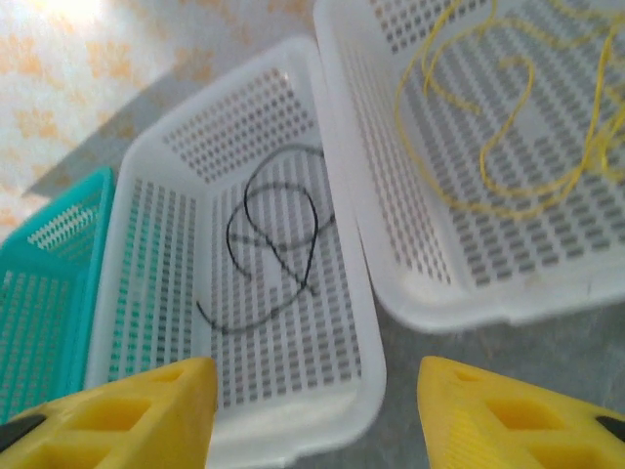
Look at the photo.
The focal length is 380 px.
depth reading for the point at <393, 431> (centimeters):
28.4
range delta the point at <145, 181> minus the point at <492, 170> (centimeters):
12.6
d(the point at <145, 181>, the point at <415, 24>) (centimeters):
34.2
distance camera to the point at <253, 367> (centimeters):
36.0
